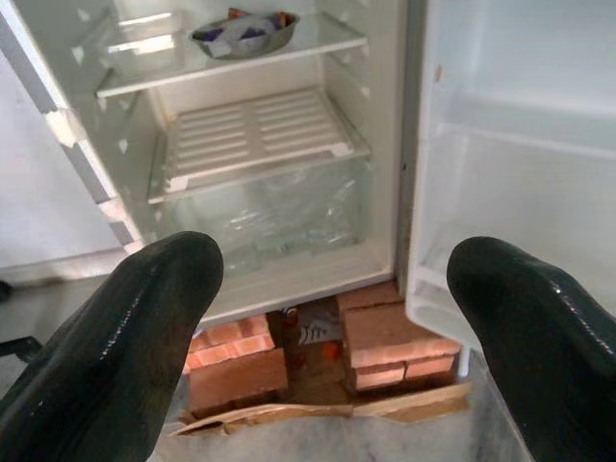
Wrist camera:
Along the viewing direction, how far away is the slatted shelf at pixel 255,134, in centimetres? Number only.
68.2
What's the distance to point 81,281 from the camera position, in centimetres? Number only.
114.0
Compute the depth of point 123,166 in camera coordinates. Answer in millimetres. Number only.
536
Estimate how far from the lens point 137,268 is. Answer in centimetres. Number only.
7.2
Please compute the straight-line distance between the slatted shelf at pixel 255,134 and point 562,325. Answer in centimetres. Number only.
65.9
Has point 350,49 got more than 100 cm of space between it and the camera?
no
